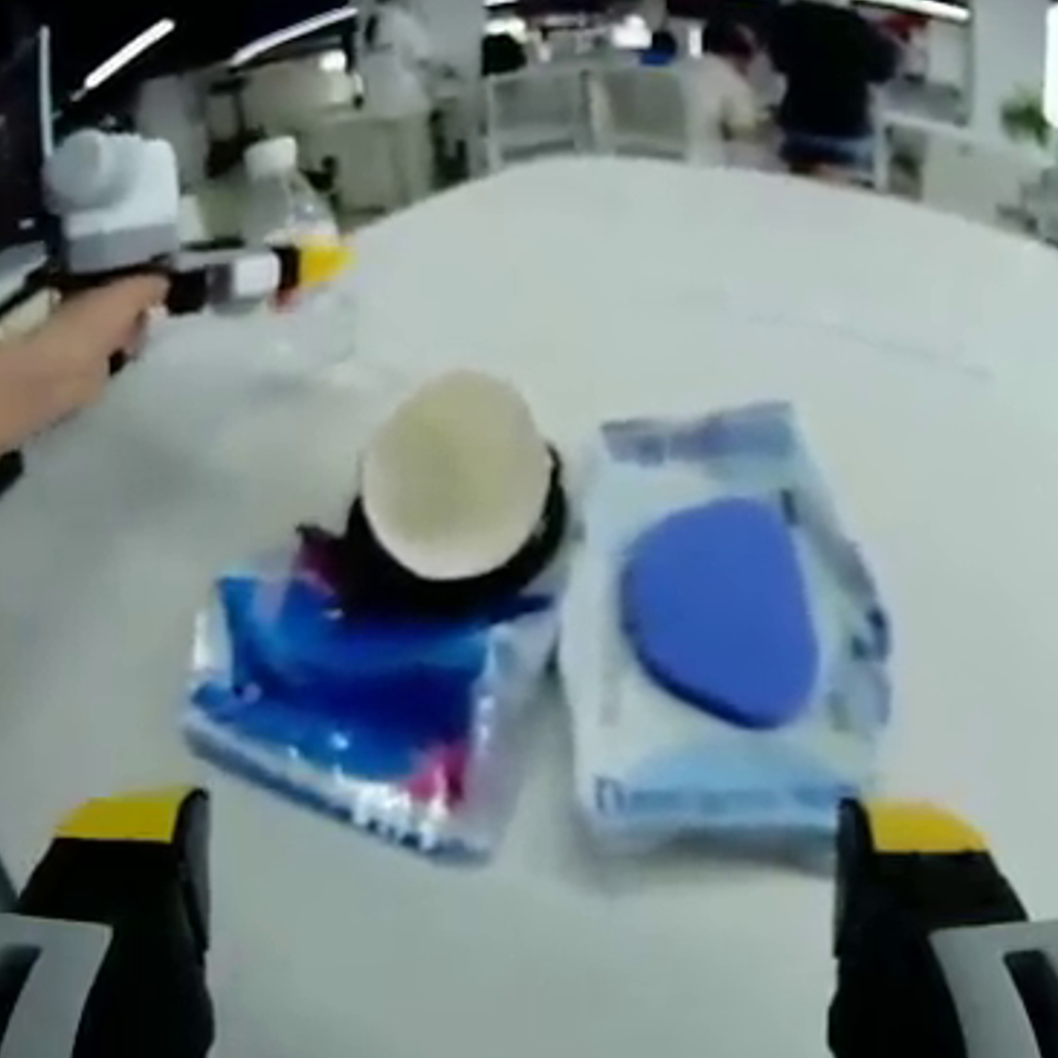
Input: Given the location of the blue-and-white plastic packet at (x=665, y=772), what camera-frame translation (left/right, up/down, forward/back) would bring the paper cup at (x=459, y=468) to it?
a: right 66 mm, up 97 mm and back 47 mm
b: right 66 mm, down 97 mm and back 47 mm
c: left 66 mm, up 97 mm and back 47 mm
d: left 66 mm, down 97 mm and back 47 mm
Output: b: right 66 mm, down 97 mm and back 47 mm
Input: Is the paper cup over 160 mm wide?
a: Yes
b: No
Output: b: No
